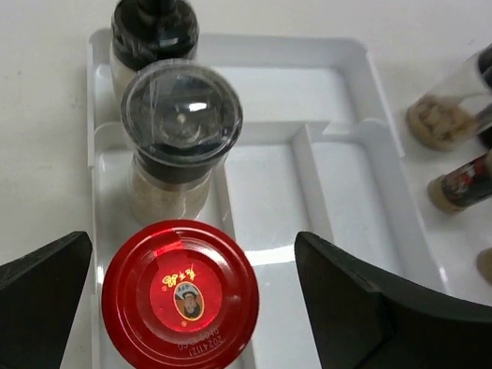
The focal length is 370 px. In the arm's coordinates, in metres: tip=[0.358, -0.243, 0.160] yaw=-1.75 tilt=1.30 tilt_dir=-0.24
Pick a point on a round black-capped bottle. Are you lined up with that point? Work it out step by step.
Round black-capped bottle: pixel (154, 21)
Spot straight below the gripper: (187, 246)
Offset right in the image ~ -0.021 m
Offset up in the image ~ 0.148 m
Image right, in the arm's axes = (cos(yaw), sin(yaw)) = (cos(-1.75), sin(-1.75)) = (-0.178, -0.984)
Image up, in the arm's axes = (-sin(yaw), cos(yaw)) = (0.984, -0.178)
Move = offset right * image right + offset up * image up = -0.021 * (-0.178, -0.984) + 0.148 * (0.984, -0.178) = (0.149, -0.006) m
Target = tip + move = (0.358, -0.243) + (0.149, -0.006) = (0.507, -0.249) m
Distance to move = sqrt(0.149**2 + (-0.006)**2) = 0.149 m
Lined up (within 0.02 m)? 0.149 >= 0.02, so no
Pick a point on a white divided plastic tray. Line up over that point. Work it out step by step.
White divided plastic tray: pixel (314, 164)
Spot straight below the gripper: (187, 246)
Offset right in the image ~ 0.127 m
Offset up in the image ~ 0.109 m
Image right, in the arm's axes = (cos(yaw), sin(yaw)) = (cos(-1.75), sin(-1.75)) = (-0.178, -0.984)
Image up, in the arm's axes = (-sin(yaw), cos(yaw)) = (0.984, -0.178)
Move = offset right * image right + offset up * image up = 0.127 * (-0.178, -0.984) + 0.109 * (0.984, -0.178) = (0.085, -0.144) m
Target = tip + move = (0.358, -0.243) + (0.085, -0.144) = (0.443, -0.387) m
Distance to move = sqrt(0.085**2 + (-0.144)**2) = 0.167 m
Lined up already (within 0.02 m)? 0.167 >= 0.02, so no
